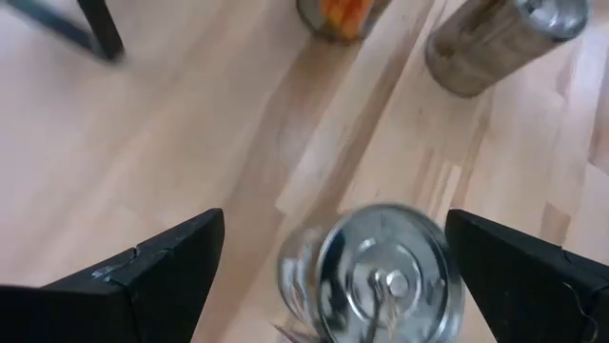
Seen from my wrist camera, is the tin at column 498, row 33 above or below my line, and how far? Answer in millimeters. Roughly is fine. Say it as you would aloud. up seventy-six millimetres
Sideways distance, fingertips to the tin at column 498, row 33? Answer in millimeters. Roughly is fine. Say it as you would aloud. right one hundred thirty millimetres
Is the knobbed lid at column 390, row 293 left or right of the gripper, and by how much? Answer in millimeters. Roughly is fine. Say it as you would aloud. right twenty-nine millimetres
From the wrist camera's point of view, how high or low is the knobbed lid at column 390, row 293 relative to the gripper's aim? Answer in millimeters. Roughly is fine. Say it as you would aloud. down forty-five millimetres
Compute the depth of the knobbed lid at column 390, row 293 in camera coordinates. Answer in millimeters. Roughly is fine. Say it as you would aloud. one hundred forty-two millimetres
